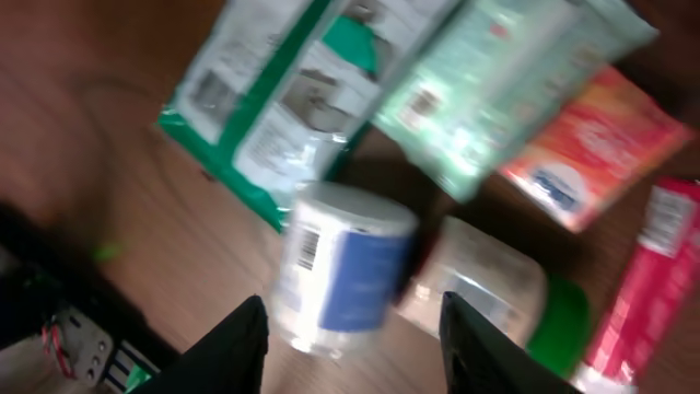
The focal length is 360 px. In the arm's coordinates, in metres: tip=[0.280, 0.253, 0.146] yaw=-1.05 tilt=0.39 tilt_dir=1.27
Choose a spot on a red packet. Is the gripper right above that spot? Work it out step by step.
Red packet: pixel (610, 137)
Spot straight below the gripper: (398, 235)
Error right in the picture ≈ 0.102 m
Error up in the picture ≈ 0.052 m
Picture right, in the arm's axes = (cos(yaw), sin(yaw)) = (cos(-1.05), sin(-1.05)) = (0.498, -0.867)
Picture up, in the arm's axes = (-sin(yaw), cos(yaw)) = (0.867, 0.498)
Move = error right · picture right + error up · picture up = 0.102 · (0.498, -0.867) + 0.052 · (0.867, 0.498) = (0.096, -0.063) m
Target = tip + move = (0.280, 0.253) + (0.096, -0.063) = (0.376, 0.190) m
Length of the move = √(0.096² + (-0.063)²) = 0.115 m
Lined up (within 0.02 m)? 0.115 ≥ 0.02, so no
